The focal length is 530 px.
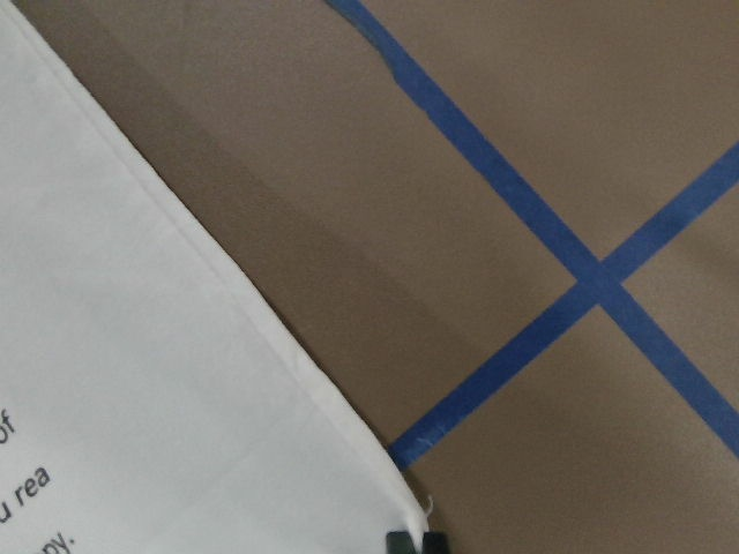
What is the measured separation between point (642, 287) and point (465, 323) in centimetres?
6.1

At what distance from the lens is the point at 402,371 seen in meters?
0.19

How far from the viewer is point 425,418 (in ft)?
0.62

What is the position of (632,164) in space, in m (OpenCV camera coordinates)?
(0.089, -0.038, 0.183)

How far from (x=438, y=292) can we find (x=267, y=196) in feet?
0.23

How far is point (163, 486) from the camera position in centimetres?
19.1

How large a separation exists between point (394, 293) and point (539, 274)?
5.1 cm

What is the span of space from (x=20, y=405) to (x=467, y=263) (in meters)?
0.17

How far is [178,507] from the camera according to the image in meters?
0.19

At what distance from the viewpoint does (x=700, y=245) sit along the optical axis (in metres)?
0.18

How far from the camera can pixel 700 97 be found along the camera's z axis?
0.593 ft

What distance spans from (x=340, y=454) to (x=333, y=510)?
1.9 cm

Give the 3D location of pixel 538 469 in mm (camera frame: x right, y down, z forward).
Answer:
(58, 67, 184)

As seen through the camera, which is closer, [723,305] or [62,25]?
[723,305]

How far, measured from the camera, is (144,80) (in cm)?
20.0

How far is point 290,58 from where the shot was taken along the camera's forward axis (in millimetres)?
195

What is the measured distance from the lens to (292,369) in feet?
0.61

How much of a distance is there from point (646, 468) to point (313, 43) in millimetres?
189

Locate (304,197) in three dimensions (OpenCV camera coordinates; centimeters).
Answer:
(-2.4, -2.8, 19.4)
